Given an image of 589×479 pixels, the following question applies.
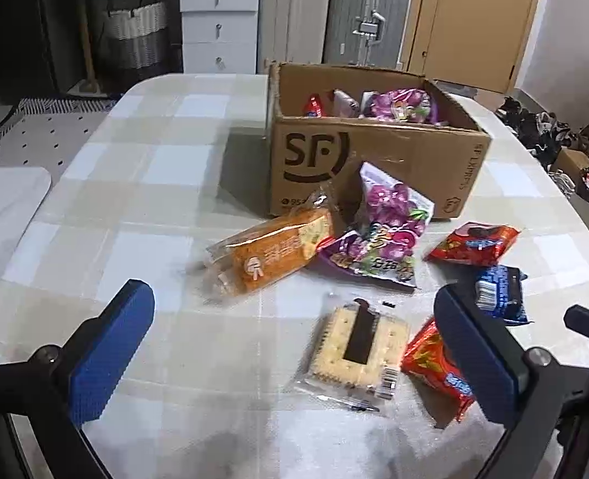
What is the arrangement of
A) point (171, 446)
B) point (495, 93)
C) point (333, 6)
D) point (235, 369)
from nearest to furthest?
1. point (171, 446)
2. point (235, 369)
3. point (333, 6)
4. point (495, 93)

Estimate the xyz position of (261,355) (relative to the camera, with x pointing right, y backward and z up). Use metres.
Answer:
(-0.024, -0.241, -0.088)

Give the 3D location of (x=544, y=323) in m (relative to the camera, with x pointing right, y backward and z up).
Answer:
(0.248, -0.262, -0.096)

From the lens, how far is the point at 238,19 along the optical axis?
130.9 cm

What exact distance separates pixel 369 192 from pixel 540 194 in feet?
1.08

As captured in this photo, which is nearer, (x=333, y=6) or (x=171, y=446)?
(x=171, y=446)

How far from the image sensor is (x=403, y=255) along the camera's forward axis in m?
0.28

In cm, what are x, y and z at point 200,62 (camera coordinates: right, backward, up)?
(-47.9, -146.9, 87.2)

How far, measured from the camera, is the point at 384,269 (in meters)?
0.28

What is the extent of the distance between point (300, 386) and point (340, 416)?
37 mm

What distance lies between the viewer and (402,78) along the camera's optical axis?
383mm

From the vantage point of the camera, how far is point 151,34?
1.38 m

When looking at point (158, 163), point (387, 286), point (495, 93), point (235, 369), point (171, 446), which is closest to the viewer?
point (171, 446)

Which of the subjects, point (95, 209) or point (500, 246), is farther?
point (95, 209)

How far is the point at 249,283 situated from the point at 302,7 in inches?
58.17

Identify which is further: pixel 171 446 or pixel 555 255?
pixel 555 255

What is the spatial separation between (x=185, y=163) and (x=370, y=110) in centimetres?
22.7

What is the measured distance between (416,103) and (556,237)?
0.865 ft

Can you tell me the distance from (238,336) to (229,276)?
1.99 inches

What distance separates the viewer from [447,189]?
31.4 centimetres

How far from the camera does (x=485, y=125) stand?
1.791 ft

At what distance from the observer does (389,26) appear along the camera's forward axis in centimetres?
133.0

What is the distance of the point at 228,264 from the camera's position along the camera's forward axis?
0.27 m
